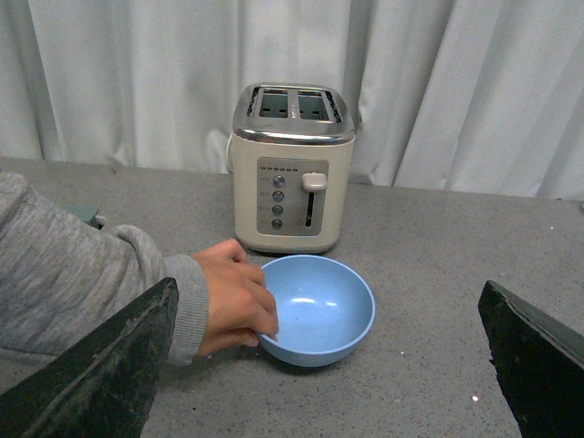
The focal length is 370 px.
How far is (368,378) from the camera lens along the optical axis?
365mm

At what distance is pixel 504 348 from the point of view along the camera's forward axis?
87 mm

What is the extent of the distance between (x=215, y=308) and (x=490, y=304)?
0.736 ft

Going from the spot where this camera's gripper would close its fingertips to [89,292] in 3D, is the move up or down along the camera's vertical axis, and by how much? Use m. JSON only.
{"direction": "down", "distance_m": 0.025}

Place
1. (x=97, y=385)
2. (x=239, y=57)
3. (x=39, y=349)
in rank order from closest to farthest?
(x=97, y=385) < (x=39, y=349) < (x=239, y=57)

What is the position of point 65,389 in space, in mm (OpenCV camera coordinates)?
(-38, 28, 61)

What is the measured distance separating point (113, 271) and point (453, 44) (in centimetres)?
58.8

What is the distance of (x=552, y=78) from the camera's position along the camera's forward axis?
600mm

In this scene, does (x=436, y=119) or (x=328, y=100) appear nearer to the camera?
(x=328, y=100)

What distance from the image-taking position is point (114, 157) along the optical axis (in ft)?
2.405

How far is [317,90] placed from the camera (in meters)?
0.576

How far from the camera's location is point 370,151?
67.8cm

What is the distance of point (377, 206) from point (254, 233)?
0.270 m

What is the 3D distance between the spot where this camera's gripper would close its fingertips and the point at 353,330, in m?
0.304

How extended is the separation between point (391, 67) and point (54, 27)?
560mm

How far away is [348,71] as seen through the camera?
623 mm

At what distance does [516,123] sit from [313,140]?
445mm

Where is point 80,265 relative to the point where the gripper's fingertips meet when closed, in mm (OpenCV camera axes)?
(-144, 8, 127)

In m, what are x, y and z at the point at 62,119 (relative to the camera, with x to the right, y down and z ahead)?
(-0.433, -0.197, 0.681)

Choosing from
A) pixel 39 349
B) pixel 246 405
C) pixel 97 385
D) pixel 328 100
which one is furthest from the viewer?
pixel 328 100

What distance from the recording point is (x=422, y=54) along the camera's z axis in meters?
0.602

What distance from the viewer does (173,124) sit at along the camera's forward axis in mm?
686

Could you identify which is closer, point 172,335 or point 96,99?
point 172,335

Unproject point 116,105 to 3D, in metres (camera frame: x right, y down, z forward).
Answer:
(-0.333, -0.226, 0.687)

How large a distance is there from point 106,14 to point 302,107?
0.381 meters

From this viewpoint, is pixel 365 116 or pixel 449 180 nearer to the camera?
pixel 365 116

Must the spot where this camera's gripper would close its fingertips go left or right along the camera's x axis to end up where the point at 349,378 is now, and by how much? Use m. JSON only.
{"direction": "right", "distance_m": 0.047}
